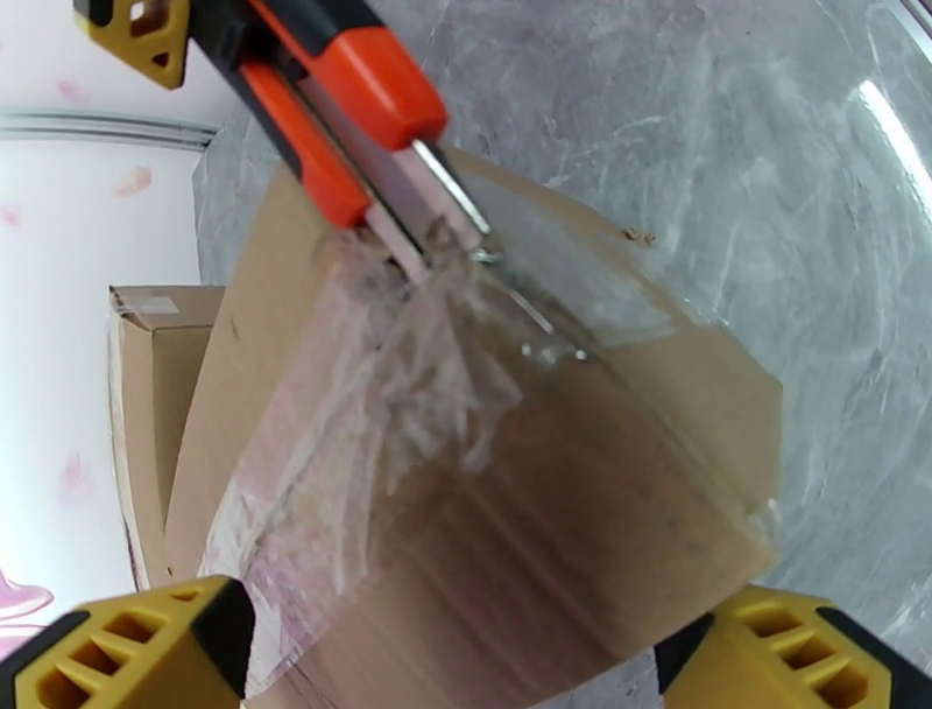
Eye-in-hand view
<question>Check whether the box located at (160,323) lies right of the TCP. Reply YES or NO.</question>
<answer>NO</answer>
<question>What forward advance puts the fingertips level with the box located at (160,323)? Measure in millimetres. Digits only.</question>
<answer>164</answer>
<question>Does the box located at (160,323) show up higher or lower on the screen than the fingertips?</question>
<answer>higher</answer>
